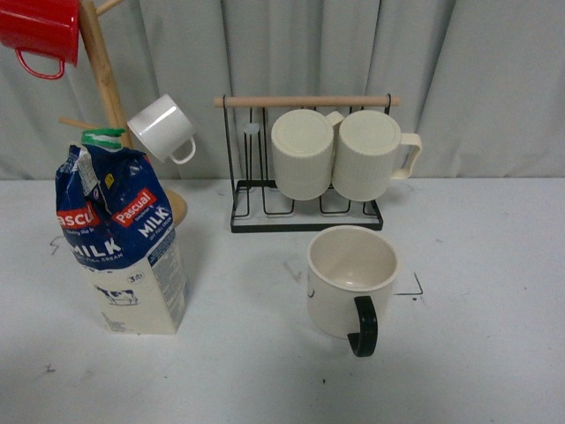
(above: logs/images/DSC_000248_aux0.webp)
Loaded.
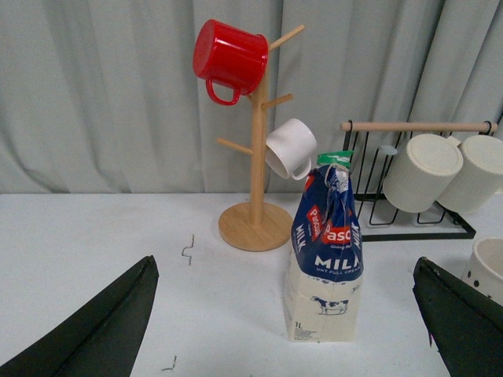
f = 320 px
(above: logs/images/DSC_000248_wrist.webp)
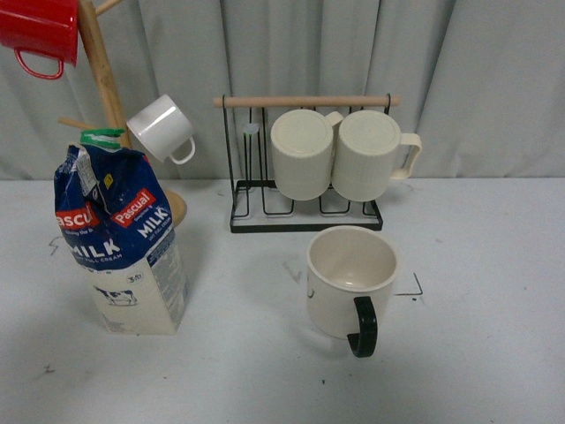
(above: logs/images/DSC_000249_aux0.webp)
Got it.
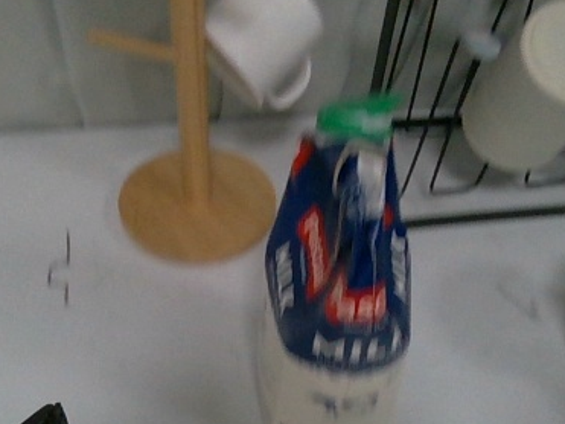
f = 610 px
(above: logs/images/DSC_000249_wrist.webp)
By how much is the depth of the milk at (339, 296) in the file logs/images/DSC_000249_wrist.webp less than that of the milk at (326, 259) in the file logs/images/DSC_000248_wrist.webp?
37 mm.
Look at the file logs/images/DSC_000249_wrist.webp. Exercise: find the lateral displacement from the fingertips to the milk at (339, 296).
25 mm right.
